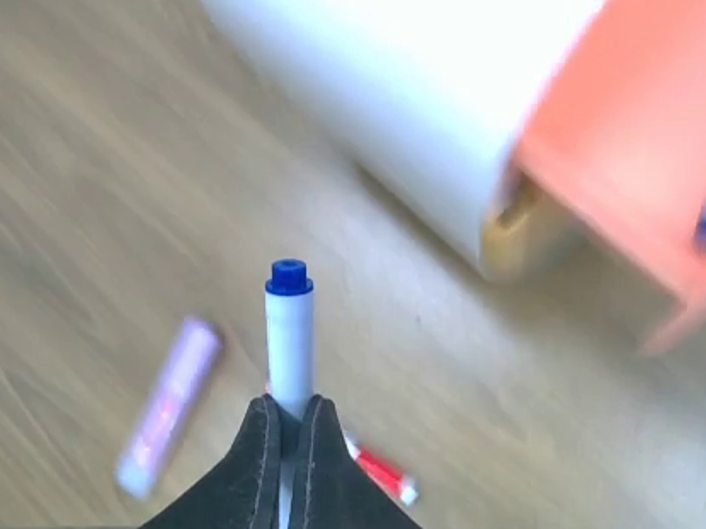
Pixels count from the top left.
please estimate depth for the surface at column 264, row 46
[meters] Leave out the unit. 0.285
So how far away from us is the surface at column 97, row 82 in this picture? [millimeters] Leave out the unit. 510
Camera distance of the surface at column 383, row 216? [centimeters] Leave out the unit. 43.0
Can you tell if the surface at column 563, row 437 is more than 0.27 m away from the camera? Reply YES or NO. YES
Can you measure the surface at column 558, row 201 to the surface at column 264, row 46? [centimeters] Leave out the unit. 14.6
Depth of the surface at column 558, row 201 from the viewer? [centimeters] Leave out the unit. 20.4
